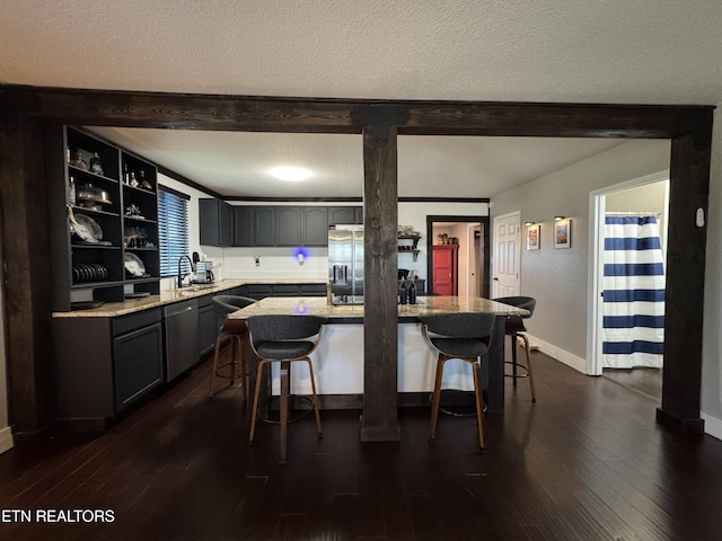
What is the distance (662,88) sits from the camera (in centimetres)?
214

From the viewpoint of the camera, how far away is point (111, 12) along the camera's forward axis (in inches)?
58.6

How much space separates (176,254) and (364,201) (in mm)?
3248

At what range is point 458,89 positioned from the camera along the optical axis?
2154 millimetres

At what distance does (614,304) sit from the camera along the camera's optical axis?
3828 mm

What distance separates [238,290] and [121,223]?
2.21 meters

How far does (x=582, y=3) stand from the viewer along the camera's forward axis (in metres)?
1.45

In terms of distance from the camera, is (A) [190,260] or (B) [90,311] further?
(A) [190,260]

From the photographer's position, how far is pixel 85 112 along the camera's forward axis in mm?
2203

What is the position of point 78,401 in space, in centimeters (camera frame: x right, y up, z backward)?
(-213, -99, -248)

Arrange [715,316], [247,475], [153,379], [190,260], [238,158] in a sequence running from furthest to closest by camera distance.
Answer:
[190,260] → [238,158] → [153,379] → [715,316] → [247,475]

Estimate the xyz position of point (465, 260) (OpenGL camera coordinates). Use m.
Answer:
(2.55, 0.23, -8.03)

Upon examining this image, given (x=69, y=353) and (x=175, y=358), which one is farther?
(x=175, y=358)

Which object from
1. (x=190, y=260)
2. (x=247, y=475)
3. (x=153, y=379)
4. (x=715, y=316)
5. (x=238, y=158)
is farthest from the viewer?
(x=190, y=260)

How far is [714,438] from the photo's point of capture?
2367 millimetres

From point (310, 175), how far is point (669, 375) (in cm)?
411

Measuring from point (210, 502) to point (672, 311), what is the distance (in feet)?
11.2

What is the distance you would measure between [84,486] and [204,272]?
3.20m

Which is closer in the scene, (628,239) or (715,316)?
(715,316)

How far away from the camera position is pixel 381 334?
2.36 meters

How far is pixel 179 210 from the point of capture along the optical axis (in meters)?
4.50

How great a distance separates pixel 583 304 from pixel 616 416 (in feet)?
4.46

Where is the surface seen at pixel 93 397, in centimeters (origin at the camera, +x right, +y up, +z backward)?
(-203, -96, -249)
